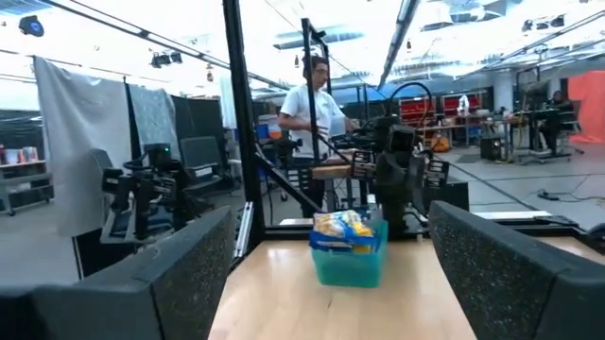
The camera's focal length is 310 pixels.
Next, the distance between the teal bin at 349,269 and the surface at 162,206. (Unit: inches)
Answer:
24 in
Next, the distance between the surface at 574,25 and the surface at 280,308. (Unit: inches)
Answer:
273 in
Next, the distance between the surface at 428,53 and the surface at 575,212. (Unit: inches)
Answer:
138 in
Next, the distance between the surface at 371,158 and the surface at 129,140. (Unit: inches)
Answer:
98 in
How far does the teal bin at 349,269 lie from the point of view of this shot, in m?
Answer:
0.55 m
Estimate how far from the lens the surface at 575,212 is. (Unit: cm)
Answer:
309 cm
